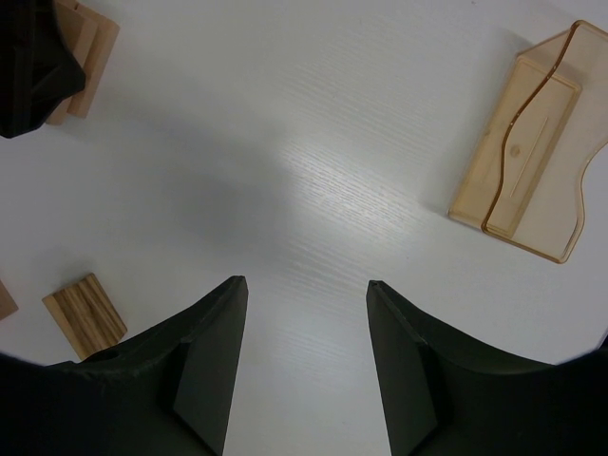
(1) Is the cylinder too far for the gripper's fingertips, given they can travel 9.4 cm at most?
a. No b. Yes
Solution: b
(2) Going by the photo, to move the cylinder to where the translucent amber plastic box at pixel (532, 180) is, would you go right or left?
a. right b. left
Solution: a
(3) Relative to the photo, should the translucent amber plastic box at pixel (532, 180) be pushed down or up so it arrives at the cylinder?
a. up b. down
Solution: b
